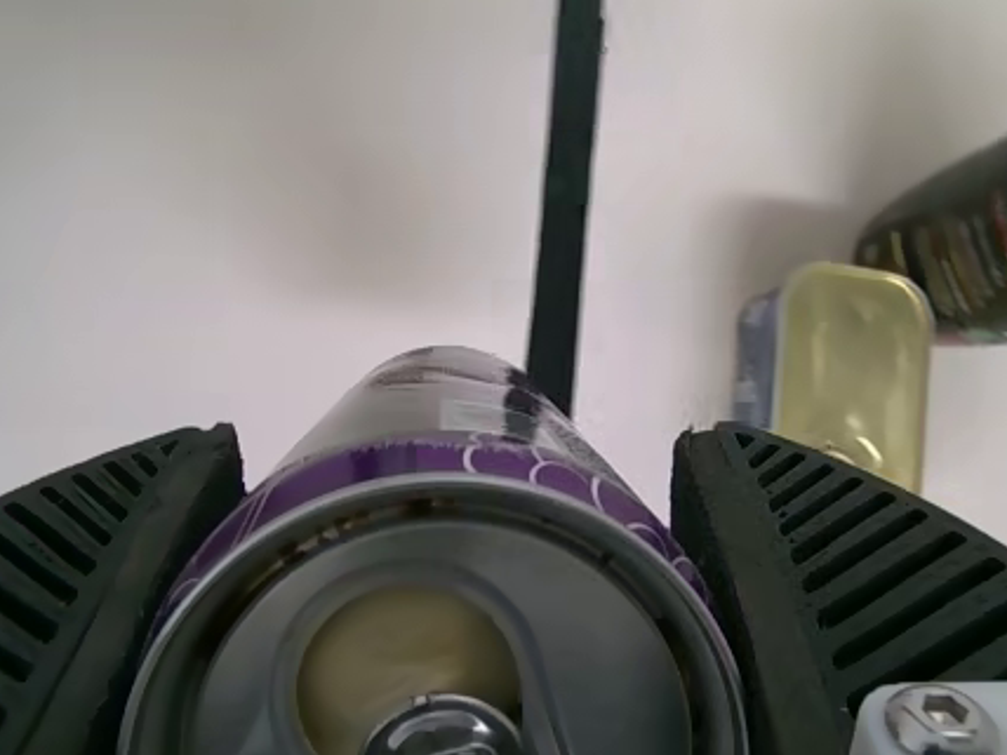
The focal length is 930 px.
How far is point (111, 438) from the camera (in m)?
0.32
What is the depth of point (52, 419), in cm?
32.2
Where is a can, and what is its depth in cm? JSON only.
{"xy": [431, 723], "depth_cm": 7.6}
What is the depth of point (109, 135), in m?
0.33
